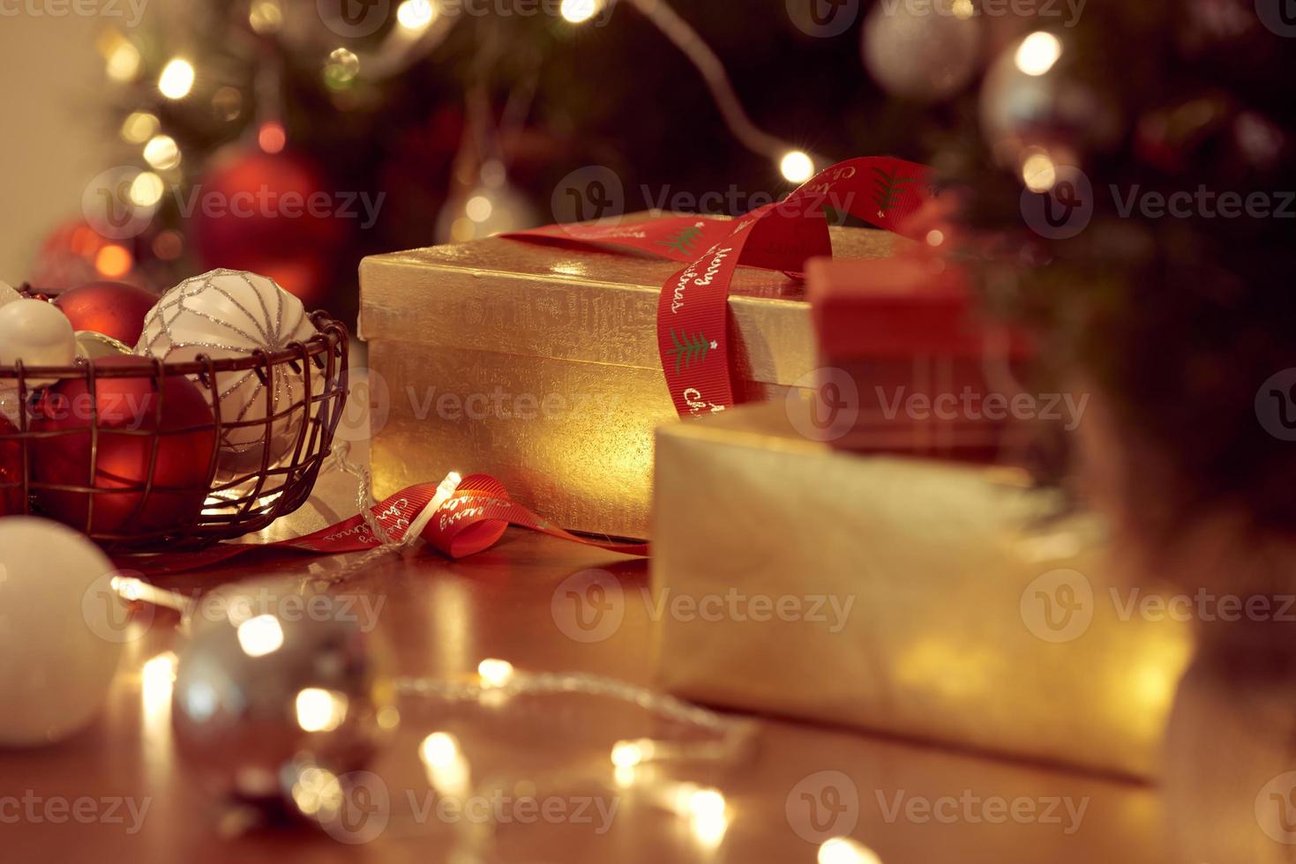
The silver bauble seen at (278, 689) is approximately 6.1 centimeters in width.
From the image, the width of the white bauble seen at (236, 334) is estimated at 7.2 centimeters.
Measured across, the red bauble seen at (124, 450) comes to 6.1 centimeters.
